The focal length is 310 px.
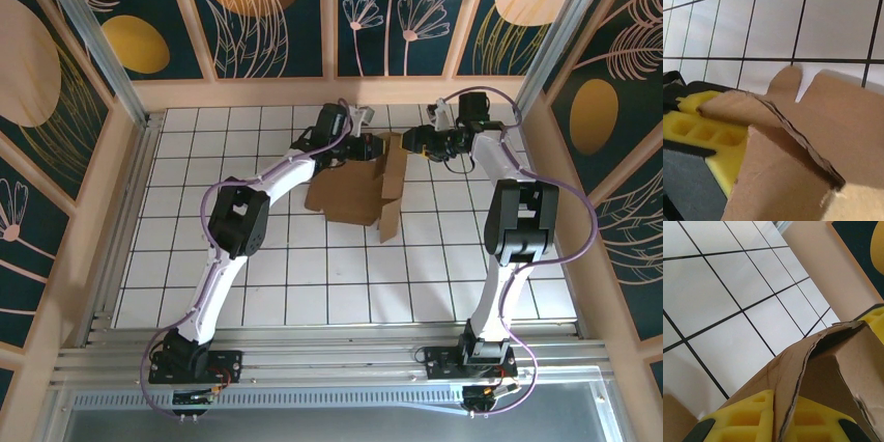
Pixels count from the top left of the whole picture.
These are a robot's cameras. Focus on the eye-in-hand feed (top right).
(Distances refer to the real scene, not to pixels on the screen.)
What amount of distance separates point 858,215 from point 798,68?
25.4 centimetres

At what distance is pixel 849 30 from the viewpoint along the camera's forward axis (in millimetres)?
282

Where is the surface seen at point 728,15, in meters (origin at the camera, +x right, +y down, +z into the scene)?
(-0.063, -0.136, 0.464)

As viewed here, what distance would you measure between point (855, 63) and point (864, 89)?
0.028m

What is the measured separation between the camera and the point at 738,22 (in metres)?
0.440

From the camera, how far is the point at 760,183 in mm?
93

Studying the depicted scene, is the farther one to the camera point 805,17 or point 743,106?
point 805,17

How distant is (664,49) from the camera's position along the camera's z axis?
65.2 cm

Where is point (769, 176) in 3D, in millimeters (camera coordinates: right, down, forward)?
(-1, 19, 91)

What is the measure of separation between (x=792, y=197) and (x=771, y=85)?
282 mm

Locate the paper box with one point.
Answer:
[853,135]

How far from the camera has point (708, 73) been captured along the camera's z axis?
0.487 m

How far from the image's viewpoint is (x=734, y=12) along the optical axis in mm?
454

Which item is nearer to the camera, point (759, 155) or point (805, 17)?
point (759, 155)

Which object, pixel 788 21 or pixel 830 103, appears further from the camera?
pixel 788 21

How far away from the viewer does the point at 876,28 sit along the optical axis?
10.16 inches

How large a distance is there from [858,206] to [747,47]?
1.145 feet

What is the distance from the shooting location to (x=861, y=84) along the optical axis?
26.1 cm
